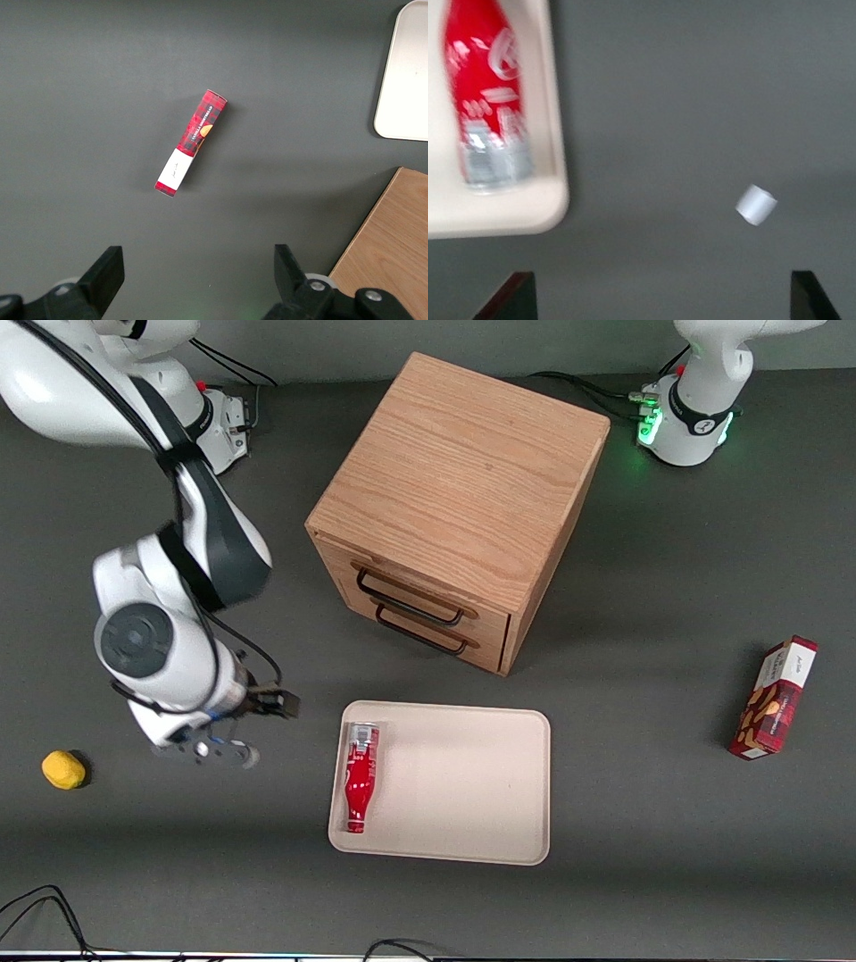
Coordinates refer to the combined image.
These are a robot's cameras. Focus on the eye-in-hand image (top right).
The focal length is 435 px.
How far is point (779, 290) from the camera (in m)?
0.40
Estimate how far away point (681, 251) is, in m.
0.39
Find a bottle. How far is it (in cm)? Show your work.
Location: (485, 64)
Opposite edges: (446, 62), (517, 53)
Apparent size = √((517 − 446)² + (62 − 53)²) = 72 px
Physical size ≈ 5.2 cm
Depth = focal length × physical size ÷ apparent size = 435 × 5.2 ÷ 72 = 31.4 cm
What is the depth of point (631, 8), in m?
0.35
